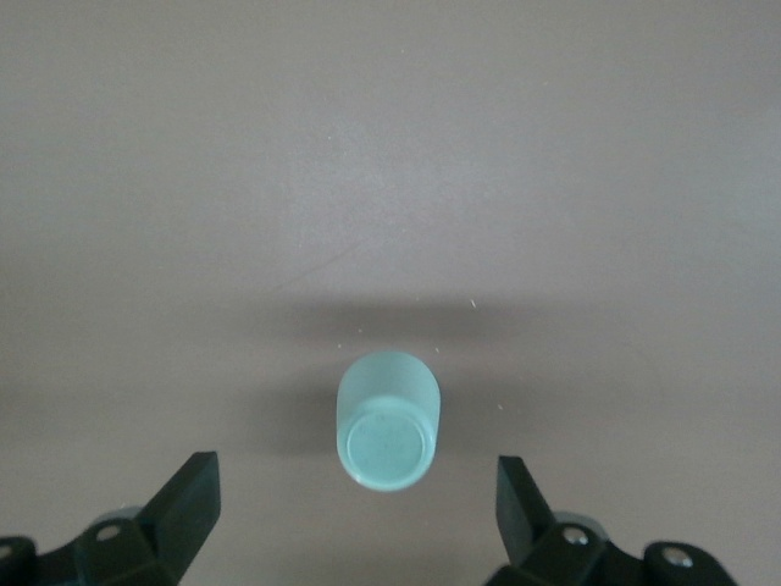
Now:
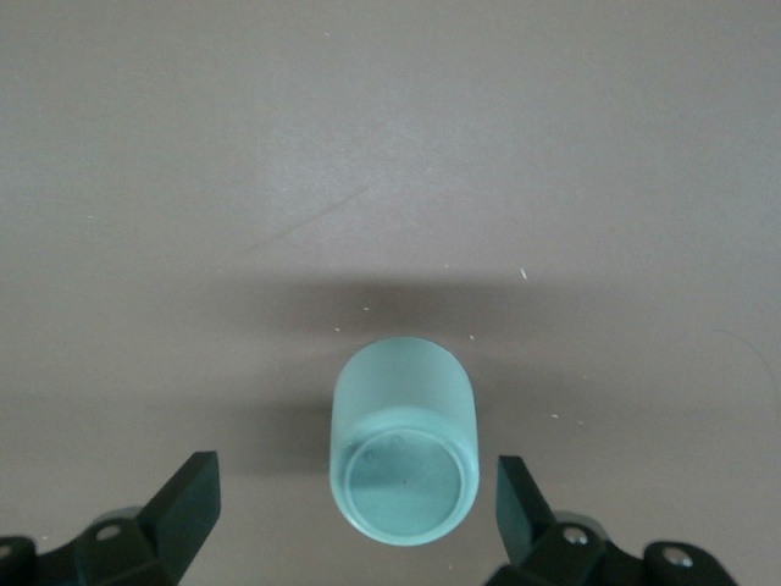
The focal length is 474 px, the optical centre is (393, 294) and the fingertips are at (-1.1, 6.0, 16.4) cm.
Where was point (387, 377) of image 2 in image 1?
[376, 377]
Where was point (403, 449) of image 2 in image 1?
[385, 425]
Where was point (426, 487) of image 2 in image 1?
[400, 450]
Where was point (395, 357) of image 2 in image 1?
[383, 364]
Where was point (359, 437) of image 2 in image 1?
[356, 416]
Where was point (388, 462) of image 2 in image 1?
[375, 433]
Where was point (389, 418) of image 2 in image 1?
[377, 404]
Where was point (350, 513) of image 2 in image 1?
[350, 466]
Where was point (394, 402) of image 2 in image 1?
[381, 393]
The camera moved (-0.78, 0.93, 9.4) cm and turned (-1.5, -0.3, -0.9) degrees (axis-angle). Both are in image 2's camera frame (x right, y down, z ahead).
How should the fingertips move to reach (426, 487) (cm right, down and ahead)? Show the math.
In image 1: (400, 450)
Lens distortion: small
Corrected for the turn = (400, 450) rotated by (1.5, 0.3, 0.9) degrees = (400, 436)
Parallax in y = 436 − 487 = -51 px
Pixels from centre = 436 − 294 = 142 px
Depth = (focal length × move down − pixels from centre × move ahead) / parallax = (474 × 0.93 − 142 × 9.4) / (-51) = (440.82 − 1334.8) / (-51) = -893.98 / (-51) = 17.5 cm
Right of the camera = (x − centre x) × depth / focal length = (426 − 393) × 17.5 / 474 = 1.2 cm
Down from the camera = (y − centre y) × depth / focal length = (487 − 294) × 17.5 / 474 = 7.1 cm
Offset = (right, down, depth) − fingertips = (1.2, 7.1, 17.5) − (-1.1, 6.0, 16.4) = (2.3, 1.1, 1.1) cm
Between the fingers? maybe
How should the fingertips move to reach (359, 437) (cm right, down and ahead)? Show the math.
In image 1: (356, 416)
Lens distortion: small
Corrected for the turn = (356, 416) rotated by (1.5, 0.3, 0.9) degrees = (357, 402)
Parallax in y = 402 − 437 = -35 px
Pixels from centre = 402 − 294 = 108 px
Depth = (focal length × move down − pixels from centre × move ahead) / parallax = (474 × 0.93 − 108 × 9.4) / (-35) = (440.82 − 1015.2) / (-35) = -574.38 / (-35) = 16.4 cm
Right of the camera = (x − centre x) × depth / focal length = (359 − 393) × 16.4 / 474 = -1.2 cm
Down from the camera = (y − centre y) × depth / focal length = (437 − 294) × 16.4 / 474 = 4.9 cm
Offset = (right, down, depth) − fingertips = (-1.2, 4.9, 16.4) − (-1.1, 6.0, 16.4) = (-0.1, -1.1, 0.0) cm
Between the fingers? yes
